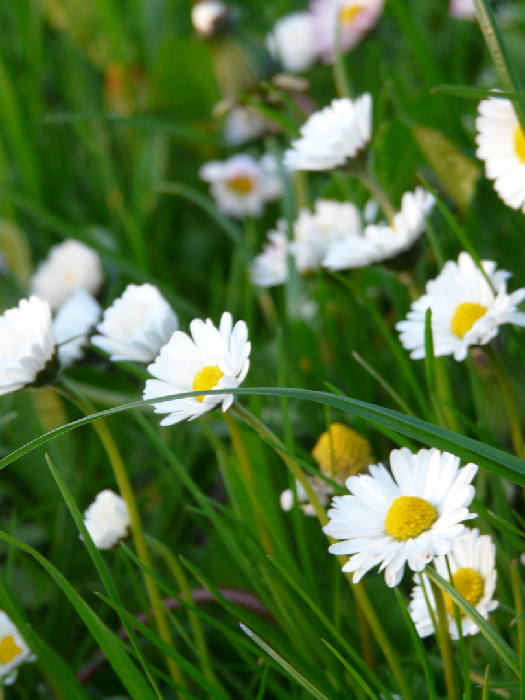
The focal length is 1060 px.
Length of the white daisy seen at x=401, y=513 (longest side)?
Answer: 0.8 in
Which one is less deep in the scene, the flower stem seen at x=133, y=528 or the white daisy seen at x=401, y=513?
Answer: The white daisy
